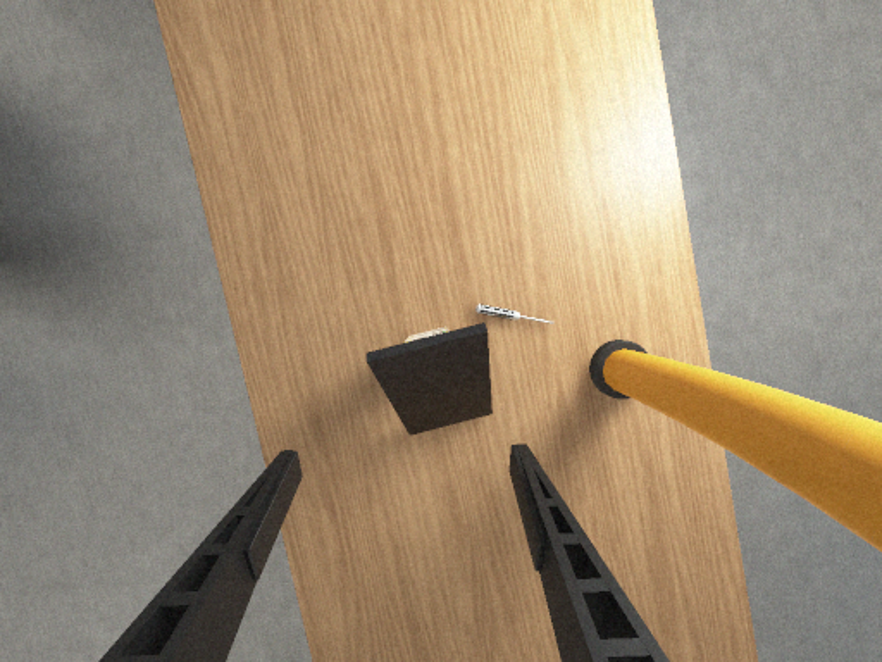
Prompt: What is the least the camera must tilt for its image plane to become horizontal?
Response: approx. 4°

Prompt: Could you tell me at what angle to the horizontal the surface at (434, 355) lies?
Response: approx. 50°

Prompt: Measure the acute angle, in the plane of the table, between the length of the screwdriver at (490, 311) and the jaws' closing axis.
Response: approx. 12°

